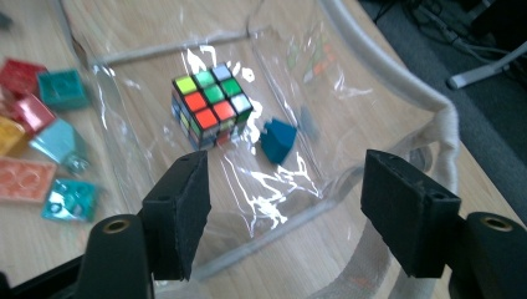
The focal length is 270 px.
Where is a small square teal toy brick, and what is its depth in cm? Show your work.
Position in the image: (62, 95)
Edges: (61, 72), (65, 109)
Span in pixels = sqrt((65 - 61)**2 + (109 - 72)**2) = 37 px
Real span ~ 3.6 cm
Depth = focal length * real span / span in pixels = 270 * 3.6 / 37 = 26.3 cm
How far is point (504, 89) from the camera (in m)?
1.546
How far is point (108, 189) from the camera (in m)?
0.246
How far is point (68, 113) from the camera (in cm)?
26.1
